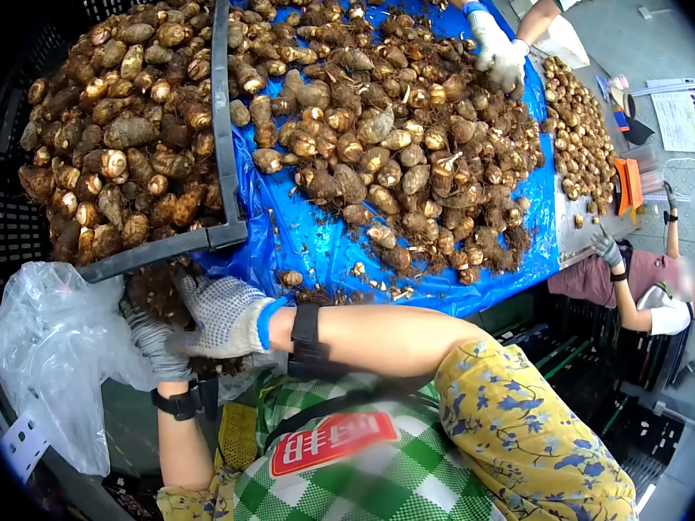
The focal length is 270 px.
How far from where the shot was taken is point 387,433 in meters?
0.189

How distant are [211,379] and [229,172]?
0.875ft

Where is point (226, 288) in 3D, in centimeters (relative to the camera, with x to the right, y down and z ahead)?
(-13.4, 3.1, 27.2)

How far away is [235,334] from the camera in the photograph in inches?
9.63

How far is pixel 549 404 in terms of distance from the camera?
5.24 inches

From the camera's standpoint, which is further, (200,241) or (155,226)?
(155,226)

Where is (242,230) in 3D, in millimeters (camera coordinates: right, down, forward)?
(-84, -24, 201)

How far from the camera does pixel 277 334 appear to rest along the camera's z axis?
246 mm

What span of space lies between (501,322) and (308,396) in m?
1.699

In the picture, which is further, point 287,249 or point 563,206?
point 563,206

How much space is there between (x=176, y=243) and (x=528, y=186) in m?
0.725

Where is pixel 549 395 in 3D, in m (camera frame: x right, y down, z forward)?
(0.156, 0.106, 0.142)

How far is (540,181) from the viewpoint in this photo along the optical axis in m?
0.558

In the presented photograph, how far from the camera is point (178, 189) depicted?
0.331 meters

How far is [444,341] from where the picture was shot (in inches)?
9.48

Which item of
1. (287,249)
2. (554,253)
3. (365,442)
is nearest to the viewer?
(365,442)

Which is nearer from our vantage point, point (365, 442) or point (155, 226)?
point (365, 442)

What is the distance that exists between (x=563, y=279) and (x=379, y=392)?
1.085 m

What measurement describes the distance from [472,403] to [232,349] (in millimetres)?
230

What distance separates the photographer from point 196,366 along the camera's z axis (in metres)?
0.312

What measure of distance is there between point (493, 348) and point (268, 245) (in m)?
0.335

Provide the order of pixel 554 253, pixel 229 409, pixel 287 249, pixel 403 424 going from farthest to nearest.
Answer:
pixel 229 409
pixel 554 253
pixel 287 249
pixel 403 424

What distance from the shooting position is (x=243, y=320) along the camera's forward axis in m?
0.251
